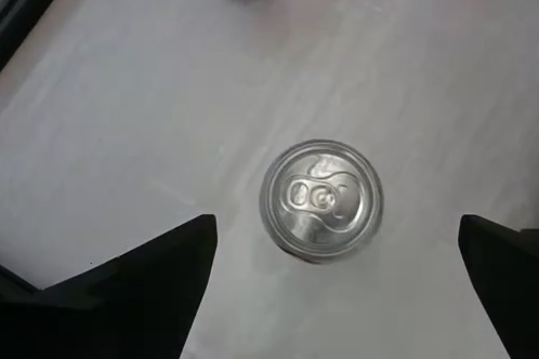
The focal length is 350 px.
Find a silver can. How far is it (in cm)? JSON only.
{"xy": [319, 198], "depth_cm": 17.1}
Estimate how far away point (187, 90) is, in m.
0.307
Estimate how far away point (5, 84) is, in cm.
30.8
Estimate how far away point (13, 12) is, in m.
0.299
